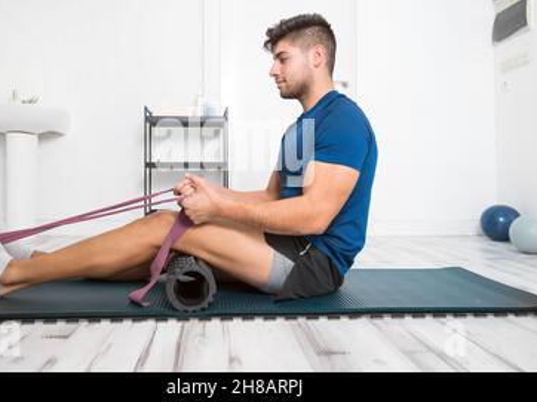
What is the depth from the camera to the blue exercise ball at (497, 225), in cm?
347.9
